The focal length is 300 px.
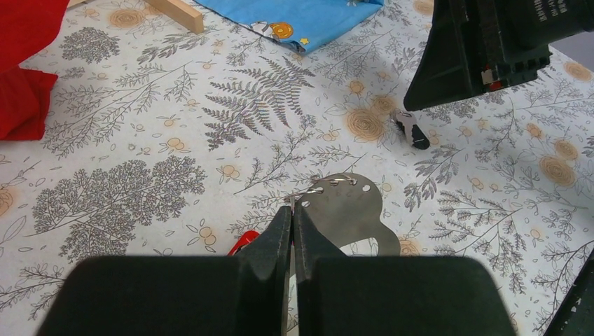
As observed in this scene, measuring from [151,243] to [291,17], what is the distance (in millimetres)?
323

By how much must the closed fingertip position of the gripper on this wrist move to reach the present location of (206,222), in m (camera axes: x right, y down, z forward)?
(-0.073, 0.023, 0.098)

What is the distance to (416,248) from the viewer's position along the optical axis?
0.261 m

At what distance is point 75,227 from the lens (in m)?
0.231

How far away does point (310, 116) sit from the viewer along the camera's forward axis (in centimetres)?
32.1

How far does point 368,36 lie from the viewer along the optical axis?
40.9cm

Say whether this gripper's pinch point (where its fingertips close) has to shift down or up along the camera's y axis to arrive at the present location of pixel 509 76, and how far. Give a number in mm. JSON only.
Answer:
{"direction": "up", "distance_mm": 84}

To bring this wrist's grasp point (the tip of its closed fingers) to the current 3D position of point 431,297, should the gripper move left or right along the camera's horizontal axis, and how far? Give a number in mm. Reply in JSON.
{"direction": "right", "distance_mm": 16}

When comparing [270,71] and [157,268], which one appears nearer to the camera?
[157,268]

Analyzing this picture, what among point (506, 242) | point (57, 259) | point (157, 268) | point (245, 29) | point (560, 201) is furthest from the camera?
point (245, 29)

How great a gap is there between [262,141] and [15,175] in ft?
0.680

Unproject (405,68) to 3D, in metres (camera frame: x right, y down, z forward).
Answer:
(0.137, -0.132, 0.385)

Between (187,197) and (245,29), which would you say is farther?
(245,29)

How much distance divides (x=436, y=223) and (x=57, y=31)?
321 mm

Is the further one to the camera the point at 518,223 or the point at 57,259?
the point at 518,223

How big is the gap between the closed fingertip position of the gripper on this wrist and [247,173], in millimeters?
135

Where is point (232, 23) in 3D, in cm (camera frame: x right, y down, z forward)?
(-8.5, -19.0, 38.5)

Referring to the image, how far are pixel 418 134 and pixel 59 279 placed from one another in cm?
34.1

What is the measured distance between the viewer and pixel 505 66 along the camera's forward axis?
0.200 metres

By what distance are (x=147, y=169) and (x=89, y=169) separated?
0.157 feet

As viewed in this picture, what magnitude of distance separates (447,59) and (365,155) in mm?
111

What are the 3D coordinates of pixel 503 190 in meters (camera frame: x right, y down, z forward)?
(0.211, 0.019, 0.306)

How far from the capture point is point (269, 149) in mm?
293

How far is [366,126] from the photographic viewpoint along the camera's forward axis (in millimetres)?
325

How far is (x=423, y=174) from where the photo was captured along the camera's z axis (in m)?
0.302

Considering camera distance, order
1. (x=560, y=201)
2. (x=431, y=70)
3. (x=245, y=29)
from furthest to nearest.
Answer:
(x=245, y=29)
(x=560, y=201)
(x=431, y=70)

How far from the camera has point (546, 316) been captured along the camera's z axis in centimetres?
24.5
